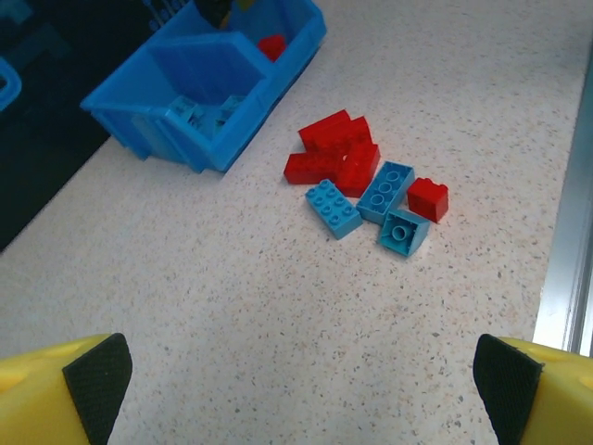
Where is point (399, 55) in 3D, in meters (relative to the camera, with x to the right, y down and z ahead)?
(0.148, -0.240, 0.515)

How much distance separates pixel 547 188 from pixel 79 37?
72.0 cm

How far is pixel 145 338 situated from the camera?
1.242ft

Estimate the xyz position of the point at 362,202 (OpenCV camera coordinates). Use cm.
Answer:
(6.6, -1.9, 36.0)

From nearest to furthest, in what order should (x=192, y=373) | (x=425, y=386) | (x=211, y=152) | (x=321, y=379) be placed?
(x=425, y=386), (x=321, y=379), (x=192, y=373), (x=211, y=152)

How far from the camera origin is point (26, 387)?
0.07 meters

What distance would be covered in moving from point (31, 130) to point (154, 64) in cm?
22.6

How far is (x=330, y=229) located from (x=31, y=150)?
1.741 ft

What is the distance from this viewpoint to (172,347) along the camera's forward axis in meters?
0.36

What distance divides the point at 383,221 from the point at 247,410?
0.21m

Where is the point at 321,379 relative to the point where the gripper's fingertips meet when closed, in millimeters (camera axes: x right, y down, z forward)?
(19, 95, 202)

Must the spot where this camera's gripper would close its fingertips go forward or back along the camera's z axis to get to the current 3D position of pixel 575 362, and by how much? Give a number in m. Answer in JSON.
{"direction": "back", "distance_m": 0.021}

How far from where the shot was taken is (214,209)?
45.8 centimetres

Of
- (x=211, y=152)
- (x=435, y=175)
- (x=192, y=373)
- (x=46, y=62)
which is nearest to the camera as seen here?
(x=192, y=373)

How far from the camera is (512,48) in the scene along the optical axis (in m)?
0.44

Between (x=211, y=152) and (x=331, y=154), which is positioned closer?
(x=331, y=154)

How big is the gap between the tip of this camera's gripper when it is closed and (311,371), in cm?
22.7

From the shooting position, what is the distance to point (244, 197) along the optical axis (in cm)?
45.2

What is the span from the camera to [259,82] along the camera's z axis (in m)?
0.49

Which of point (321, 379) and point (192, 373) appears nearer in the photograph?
point (321, 379)

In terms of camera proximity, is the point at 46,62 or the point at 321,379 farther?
the point at 46,62

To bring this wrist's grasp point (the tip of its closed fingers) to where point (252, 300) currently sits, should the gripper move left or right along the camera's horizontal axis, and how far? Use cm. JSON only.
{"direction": "left", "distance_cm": 4.5}

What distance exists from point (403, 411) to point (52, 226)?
57.0 cm

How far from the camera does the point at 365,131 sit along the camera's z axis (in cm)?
41.0

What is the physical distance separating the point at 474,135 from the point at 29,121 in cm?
65.3

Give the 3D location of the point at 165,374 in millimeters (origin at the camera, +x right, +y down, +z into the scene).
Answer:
(-127, 147, 346)

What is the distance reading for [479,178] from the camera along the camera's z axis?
0.35 meters
